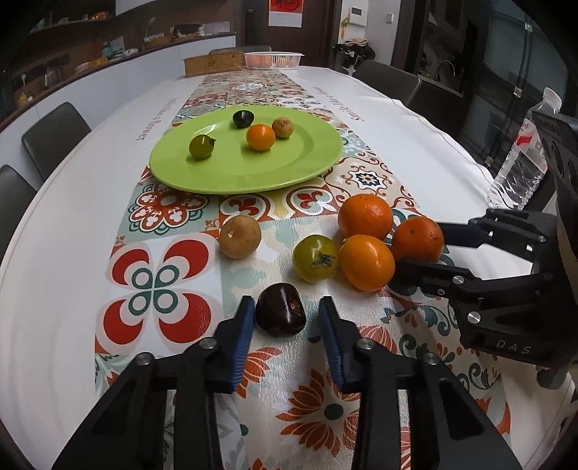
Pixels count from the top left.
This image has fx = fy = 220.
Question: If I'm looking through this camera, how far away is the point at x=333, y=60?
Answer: 162.9 centimetres.

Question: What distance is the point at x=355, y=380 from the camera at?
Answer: 6.4 centimetres.

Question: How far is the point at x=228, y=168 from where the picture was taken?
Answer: 20.8 centimetres.

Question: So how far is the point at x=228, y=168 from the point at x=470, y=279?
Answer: 22.0 centimetres.

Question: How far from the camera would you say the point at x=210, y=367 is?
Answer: 6.9 centimetres.

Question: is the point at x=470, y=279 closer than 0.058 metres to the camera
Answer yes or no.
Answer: No.

